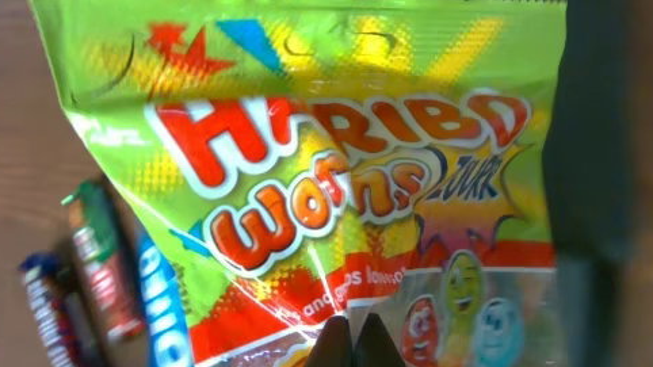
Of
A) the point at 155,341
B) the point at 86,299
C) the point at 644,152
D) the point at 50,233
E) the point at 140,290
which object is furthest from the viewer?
the point at 50,233

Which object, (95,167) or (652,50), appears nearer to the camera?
(652,50)

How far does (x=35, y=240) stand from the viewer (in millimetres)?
412

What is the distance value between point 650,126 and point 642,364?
0.129 m

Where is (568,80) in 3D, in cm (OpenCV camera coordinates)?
(14.4, -6.1, 25.4)

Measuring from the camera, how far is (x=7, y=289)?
16.49 inches

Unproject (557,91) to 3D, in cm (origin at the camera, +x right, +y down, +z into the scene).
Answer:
(13.8, -5.5, 25.5)

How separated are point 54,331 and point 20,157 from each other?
0.183 m

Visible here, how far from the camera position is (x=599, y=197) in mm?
240

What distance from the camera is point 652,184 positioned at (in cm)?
23.1

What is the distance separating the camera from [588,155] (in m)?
0.245

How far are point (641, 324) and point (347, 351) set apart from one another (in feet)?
0.744

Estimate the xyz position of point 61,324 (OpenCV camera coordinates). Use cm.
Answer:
(-20.8, 11.1, 35.3)

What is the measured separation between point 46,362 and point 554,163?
0.434 m

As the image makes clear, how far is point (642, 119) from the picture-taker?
23.7cm

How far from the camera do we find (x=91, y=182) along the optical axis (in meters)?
0.372

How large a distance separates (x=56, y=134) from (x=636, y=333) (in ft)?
1.563

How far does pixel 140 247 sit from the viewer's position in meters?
0.316

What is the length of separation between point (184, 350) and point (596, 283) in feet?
0.839

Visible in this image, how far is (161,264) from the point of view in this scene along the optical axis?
302mm

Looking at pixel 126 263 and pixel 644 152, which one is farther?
pixel 126 263

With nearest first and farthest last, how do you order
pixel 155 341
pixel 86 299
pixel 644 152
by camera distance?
pixel 644 152 → pixel 155 341 → pixel 86 299
